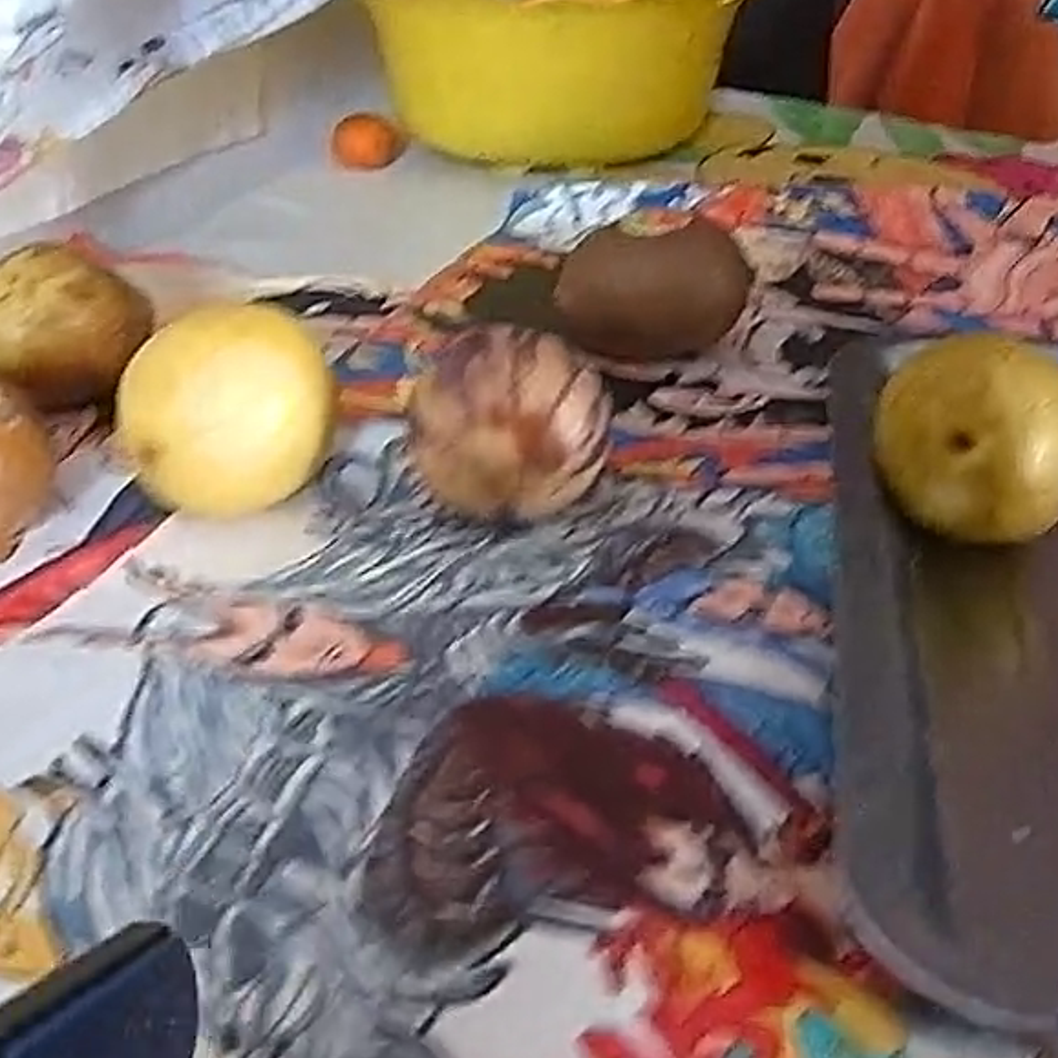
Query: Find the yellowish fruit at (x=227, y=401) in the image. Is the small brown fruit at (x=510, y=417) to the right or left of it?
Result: right
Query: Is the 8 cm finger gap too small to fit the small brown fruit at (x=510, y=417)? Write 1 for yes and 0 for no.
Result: 0
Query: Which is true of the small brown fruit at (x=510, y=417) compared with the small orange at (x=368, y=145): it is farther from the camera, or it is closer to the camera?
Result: closer
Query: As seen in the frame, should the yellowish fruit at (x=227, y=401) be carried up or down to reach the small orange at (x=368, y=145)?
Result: up
